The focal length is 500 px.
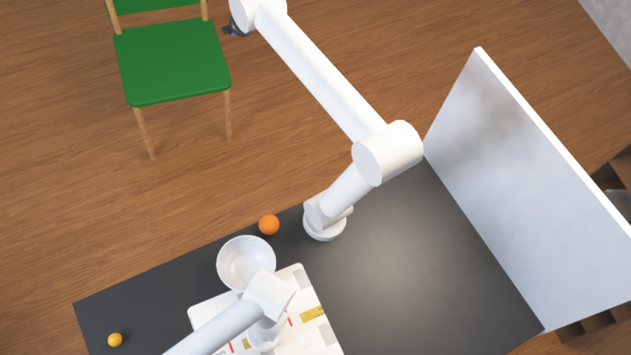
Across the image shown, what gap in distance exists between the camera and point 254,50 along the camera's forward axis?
285.2 cm

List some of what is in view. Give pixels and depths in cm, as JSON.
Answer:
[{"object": "bowl", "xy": [244, 261], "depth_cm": 143.5}, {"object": "ball", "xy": [115, 339], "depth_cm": 127.3}]

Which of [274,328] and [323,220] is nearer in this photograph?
[274,328]

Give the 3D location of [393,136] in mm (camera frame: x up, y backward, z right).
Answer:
(79, -970, 151)

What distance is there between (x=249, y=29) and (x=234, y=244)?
586 mm

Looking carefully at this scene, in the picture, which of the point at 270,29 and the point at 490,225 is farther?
the point at 490,225

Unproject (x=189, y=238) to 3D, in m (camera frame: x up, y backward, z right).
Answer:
(-0.277, -2.290, -0.570)

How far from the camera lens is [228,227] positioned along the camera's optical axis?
7.663 feet

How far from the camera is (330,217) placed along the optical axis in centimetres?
138.6

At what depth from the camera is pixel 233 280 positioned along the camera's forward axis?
1.399 meters

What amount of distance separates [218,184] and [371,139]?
5.175 ft

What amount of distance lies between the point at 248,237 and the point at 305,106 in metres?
1.410

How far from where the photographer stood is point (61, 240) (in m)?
2.220

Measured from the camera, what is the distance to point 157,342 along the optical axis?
1.313 m

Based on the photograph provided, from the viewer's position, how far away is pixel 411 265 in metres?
1.491

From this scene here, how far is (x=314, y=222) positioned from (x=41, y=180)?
1563mm

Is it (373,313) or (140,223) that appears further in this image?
(140,223)

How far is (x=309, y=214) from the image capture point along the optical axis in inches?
56.46
